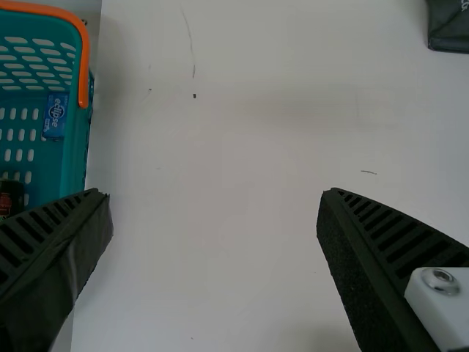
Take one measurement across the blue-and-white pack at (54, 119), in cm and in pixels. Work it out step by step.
Physical size ≈ 7.8 cm
Edge pixels: (52, 138), (57, 93)
Size in pixels = √((57 - 52)² + (138 - 93)²) = 45 px
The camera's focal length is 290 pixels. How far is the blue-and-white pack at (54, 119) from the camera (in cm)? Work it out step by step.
Distance = focal length · physical size / size in pixels = 290 · 7.8 / 45 = 50.3 cm
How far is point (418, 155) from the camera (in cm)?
39.9
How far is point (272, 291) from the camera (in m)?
0.35
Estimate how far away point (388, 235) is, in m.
0.08
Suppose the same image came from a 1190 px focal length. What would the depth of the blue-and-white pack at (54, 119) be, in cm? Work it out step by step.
Distance = focal length · physical size / size in pixels = 1190 · 7.8 / 45 = 206.3 cm
